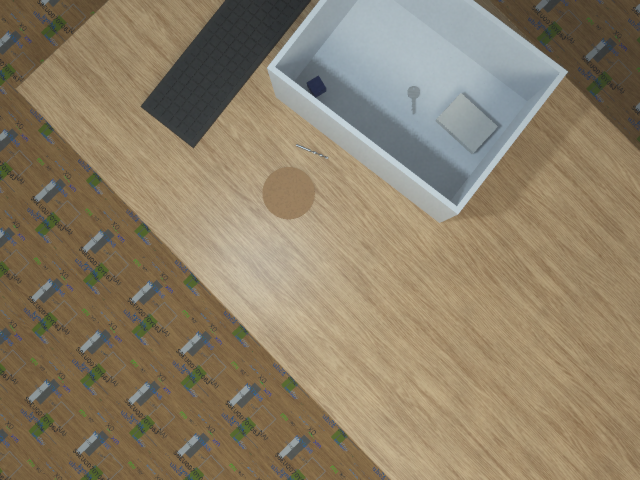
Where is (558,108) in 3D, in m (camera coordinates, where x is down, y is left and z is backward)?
(-0.254, -0.461, -1.528)

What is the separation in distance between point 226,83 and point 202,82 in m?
0.046

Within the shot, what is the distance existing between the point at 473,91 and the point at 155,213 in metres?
0.659

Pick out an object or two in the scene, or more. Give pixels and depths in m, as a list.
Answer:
- box (466,123): 1.504 m
- block (316,86): 1.503 m

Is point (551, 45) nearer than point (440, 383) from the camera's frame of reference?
No

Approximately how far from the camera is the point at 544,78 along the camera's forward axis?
4.507ft

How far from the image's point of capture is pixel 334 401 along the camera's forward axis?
151.0 centimetres

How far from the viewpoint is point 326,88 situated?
1.532m

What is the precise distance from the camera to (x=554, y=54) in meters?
2.468

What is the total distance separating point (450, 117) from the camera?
1.505 metres

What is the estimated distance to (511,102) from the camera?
1.527m

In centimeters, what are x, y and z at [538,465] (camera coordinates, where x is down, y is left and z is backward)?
(42.8, -41.5, -149.9)

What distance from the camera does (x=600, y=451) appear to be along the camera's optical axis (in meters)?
1.499

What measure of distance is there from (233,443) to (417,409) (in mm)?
1071

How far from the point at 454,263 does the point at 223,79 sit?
1.868ft

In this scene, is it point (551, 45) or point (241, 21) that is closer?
point (241, 21)

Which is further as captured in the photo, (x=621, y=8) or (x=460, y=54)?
(x=621, y=8)

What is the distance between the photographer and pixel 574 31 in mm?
2470
